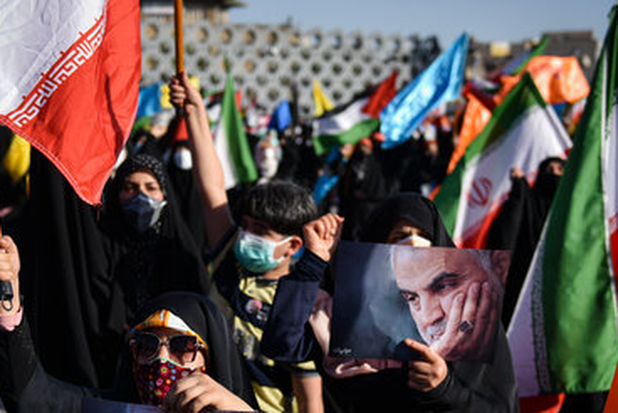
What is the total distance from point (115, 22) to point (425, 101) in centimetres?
609

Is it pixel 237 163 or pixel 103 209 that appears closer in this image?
pixel 103 209

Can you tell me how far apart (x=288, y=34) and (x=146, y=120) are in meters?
20.4

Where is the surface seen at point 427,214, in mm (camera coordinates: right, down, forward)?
(331, 22, 2431)

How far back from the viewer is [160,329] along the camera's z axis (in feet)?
6.00

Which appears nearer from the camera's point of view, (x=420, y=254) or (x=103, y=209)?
(x=420, y=254)

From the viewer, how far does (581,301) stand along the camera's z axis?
10.8 ft

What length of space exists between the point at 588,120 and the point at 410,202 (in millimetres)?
1462

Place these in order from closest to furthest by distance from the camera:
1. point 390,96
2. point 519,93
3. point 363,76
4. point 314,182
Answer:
point 519,93 < point 390,96 < point 314,182 < point 363,76

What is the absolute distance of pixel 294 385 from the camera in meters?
2.61

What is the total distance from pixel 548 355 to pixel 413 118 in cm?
510

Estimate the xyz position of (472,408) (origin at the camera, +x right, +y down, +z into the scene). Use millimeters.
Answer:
(411, 510, 2160)

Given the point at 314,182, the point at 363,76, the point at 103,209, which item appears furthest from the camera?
the point at 363,76

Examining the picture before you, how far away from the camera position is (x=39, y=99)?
2.09m

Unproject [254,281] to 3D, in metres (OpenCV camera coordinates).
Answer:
(-0.18, 0.25, 2.82)

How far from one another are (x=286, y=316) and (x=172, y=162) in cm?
411

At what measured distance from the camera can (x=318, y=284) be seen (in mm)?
2318

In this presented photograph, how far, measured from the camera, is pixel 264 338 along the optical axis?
2.36 m

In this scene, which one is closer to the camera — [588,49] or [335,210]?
[335,210]

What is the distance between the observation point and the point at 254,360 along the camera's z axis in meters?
2.69

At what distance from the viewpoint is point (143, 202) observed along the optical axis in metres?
2.95

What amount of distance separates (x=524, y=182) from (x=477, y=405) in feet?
9.22

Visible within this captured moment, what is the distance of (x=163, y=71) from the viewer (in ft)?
90.5
